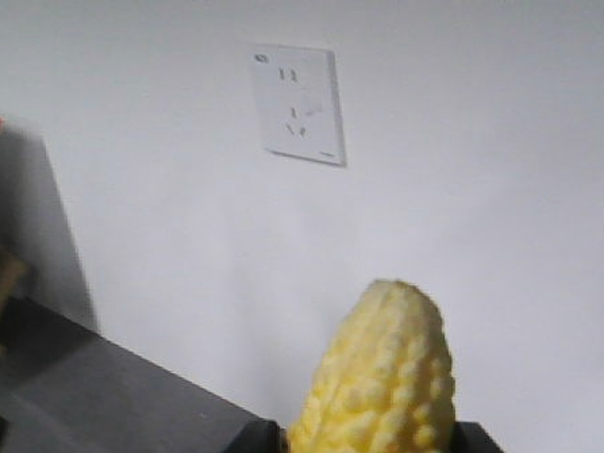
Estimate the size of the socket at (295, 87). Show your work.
Physical size ≈ 9.2 cm
Endpoints: (290, 46), (304, 159)
Size in pixels = √((304 - 290)² + (159 - 46)²) = 114 px
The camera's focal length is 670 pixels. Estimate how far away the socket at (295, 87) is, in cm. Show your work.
Depth = focal length · physical size / size in pixels = 670 · 9.2 / 114 = 54.1 cm
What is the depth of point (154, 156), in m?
0.72
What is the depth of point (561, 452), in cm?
55.7
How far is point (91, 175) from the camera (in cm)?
82.1
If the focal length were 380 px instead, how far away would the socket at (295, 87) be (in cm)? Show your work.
Depth = focal length · physical size / size in pixels = 380 · 9.2 / 114 = 30.7 cm
